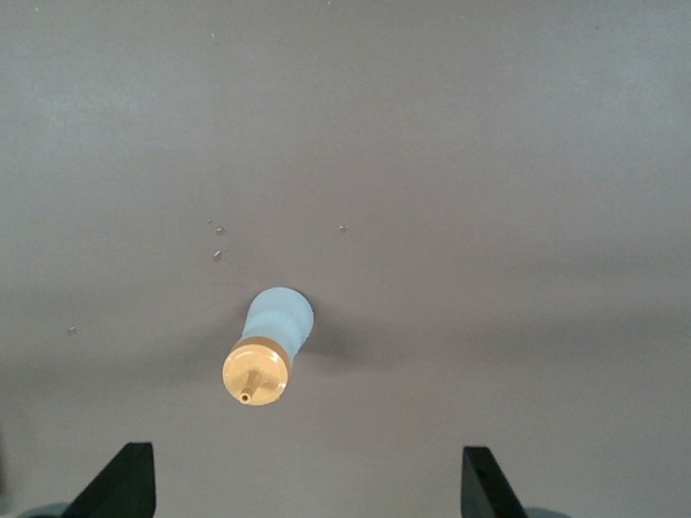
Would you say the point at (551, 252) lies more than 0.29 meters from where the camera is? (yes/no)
Yes.
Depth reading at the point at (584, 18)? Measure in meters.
I'd estimate 0.516 meters.
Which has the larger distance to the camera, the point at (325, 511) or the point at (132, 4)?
I think the point at (325, 511).
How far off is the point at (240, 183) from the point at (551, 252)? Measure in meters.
It comes to 0.338 meters.
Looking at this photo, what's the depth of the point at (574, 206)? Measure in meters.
Looks like 0.550 meters.
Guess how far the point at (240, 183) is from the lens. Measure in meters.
Around 0.553 meters.
